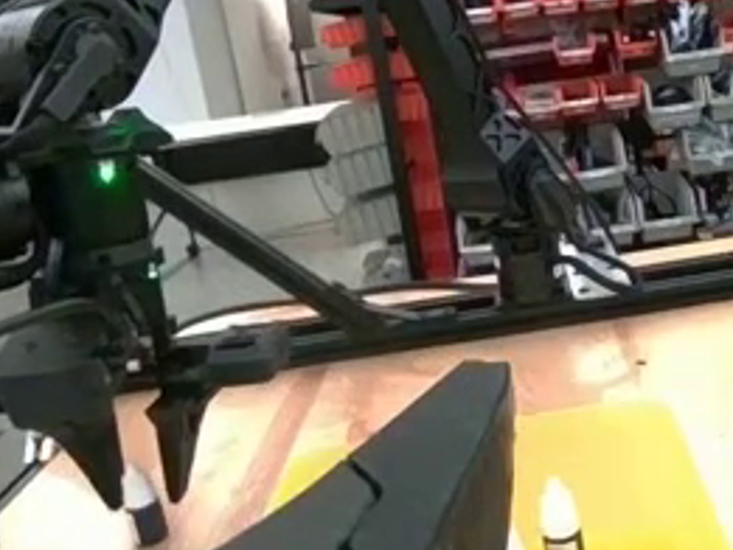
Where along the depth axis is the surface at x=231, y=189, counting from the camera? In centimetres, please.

387.7 cm

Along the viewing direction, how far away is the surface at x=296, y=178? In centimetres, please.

380.9 cm

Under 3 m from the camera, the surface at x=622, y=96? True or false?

True

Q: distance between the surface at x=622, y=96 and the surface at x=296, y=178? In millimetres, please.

1897 mm

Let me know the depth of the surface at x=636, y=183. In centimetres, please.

222.0 cm

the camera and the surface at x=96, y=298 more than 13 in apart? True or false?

True

